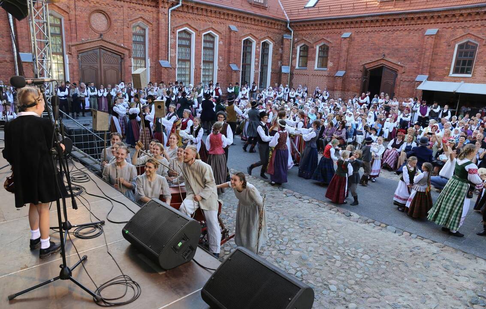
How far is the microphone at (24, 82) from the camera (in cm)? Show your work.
Edge pixels: (9, 80), (55, 80)
Actual size across the view ~ 37.0 cm
Size in the image = 55 - 9 = 46 px
Focal length ~ 340 px
Depth = focal length * actual size / size in the image = 340 * 37.0 / 46 = 273.5 cm
